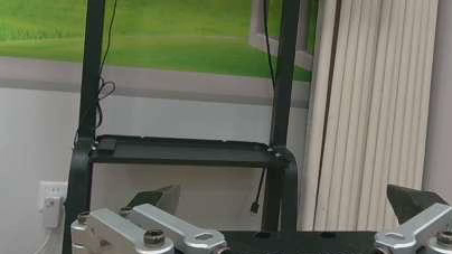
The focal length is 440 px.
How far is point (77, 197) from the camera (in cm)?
98.6
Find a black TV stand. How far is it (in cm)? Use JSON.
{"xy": [105, 150], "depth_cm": 103.3}
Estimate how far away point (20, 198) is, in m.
1.21
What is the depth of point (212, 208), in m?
1.33
